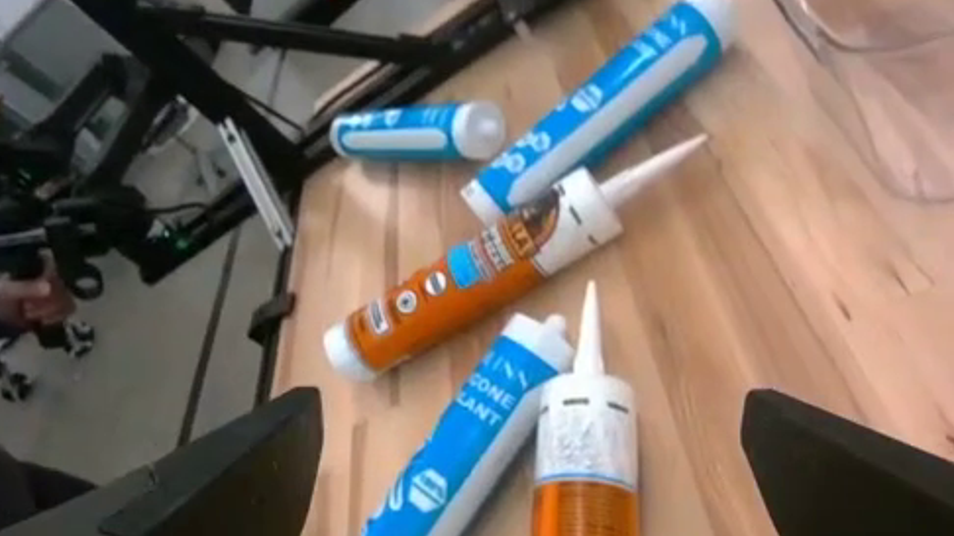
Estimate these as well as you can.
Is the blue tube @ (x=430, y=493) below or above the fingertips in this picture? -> Below.
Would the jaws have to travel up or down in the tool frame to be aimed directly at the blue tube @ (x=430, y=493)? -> Down.
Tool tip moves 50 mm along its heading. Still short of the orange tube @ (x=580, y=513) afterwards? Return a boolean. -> true
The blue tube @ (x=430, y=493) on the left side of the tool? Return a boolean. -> true
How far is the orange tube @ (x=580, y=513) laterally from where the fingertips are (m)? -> 0.035 m to the right.
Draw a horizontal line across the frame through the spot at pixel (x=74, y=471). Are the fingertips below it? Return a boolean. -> False.
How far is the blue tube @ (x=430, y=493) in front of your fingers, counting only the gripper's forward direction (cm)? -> 17.7 cm.
